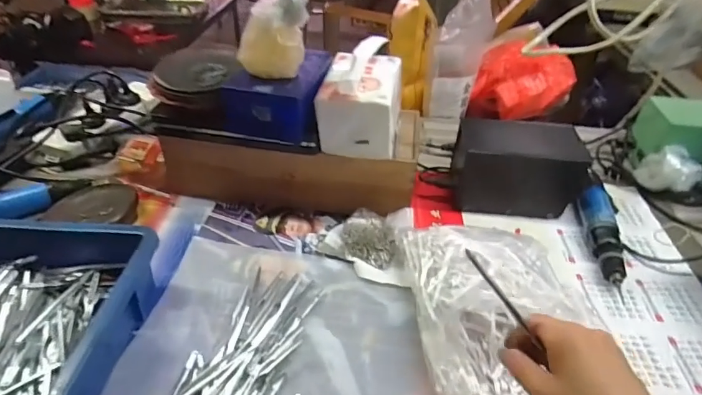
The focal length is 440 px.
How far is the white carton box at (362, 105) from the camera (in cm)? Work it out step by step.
Edges: (367, 37), (366, 158)
True size ≈ 15.1 cm
Size in pixels = √((367 − 366)² + (158 − 37)²) = 121 px
Depth = focal length × true size ÷ size in pixels = 440 × 15.1 ÷ 121 = 54.9 cm
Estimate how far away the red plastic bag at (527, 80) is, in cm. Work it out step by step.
Edges: (473, 81), (576, 81)
True size ≈ 19.3 cm
Size in pixels = 576 − 473 = 103 px
Depth = focal length × true size ÷ size in pixels = 440 × 19.3 ÷ 103 = 82.4 cm
